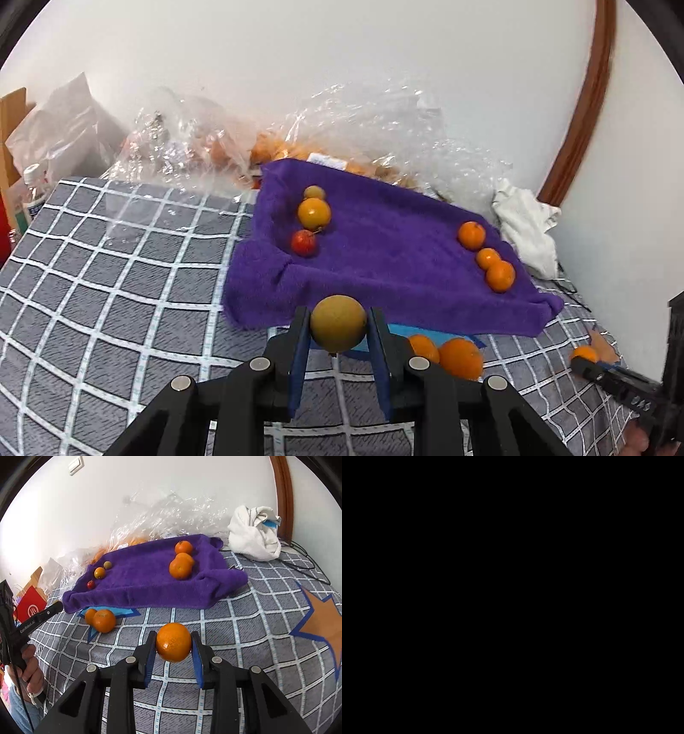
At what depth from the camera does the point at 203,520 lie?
36.3 centimetres

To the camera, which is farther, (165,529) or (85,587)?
(165,529)

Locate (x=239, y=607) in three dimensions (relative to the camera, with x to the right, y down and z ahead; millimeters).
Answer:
(95, 8, 172)

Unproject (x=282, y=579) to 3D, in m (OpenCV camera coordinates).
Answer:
(0.207, -0.042, 0.184)

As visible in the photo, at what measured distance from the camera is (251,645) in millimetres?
129

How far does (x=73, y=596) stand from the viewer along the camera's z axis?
9.61 inches

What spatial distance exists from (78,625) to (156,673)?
0.685 ft

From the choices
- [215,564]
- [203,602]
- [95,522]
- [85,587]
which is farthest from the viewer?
[95,522]

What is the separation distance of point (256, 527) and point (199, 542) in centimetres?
15.0

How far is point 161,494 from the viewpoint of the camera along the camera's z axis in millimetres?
355

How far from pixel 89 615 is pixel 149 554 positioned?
0.773 ft

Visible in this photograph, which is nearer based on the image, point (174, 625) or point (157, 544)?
point (174, 625)

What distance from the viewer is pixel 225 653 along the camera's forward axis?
134mm

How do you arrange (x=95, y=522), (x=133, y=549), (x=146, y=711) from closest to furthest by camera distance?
1. (x=146, y=711)
2. (x=133, y=549)
3. (x=95, y=522)

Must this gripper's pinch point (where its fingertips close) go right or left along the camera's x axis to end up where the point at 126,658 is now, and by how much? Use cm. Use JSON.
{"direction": "left", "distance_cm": 3.2}

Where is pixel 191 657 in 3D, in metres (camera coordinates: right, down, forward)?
(0.020, 0.065, 0.142)

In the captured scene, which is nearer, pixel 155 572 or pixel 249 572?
pixel 249 572

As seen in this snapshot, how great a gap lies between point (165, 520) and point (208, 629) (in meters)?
0.380

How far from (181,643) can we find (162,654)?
0.062ft

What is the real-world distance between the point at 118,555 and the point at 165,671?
14.50 inches

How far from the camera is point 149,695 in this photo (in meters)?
0.116

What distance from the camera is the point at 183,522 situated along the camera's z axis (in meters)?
0.371

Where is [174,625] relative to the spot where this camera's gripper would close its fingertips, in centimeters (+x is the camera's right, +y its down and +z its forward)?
(-0.1, -1.6, -1.7)

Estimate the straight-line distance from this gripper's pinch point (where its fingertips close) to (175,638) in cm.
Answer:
2.8

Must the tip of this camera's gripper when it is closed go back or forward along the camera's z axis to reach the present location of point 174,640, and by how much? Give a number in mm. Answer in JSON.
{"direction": "back", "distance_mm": 28}

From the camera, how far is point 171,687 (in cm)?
12.1

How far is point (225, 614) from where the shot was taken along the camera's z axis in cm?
17.2
